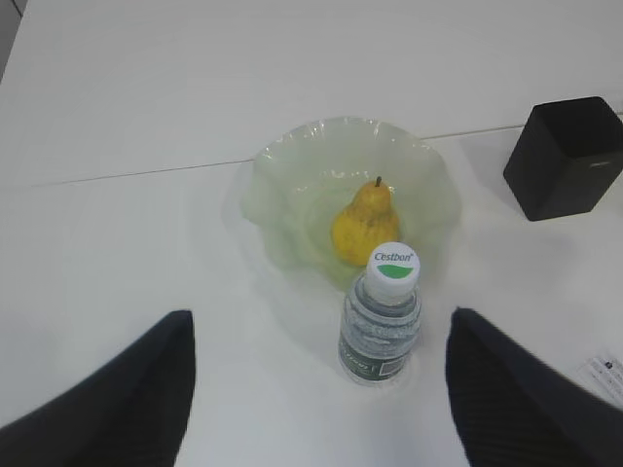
If the gripper's fingertips are the origin and the axes are the camera's (x right, y down, z forward), what are the yellow pear's coordinates in cm?

(4.8, -2.6, 32.5)

Describe the bottle's position with the gripper's fingertips as the reference point: three values x, y, z in cm, camera axes x right, y down, z forward.

(4.4, 4.6, 20.7)

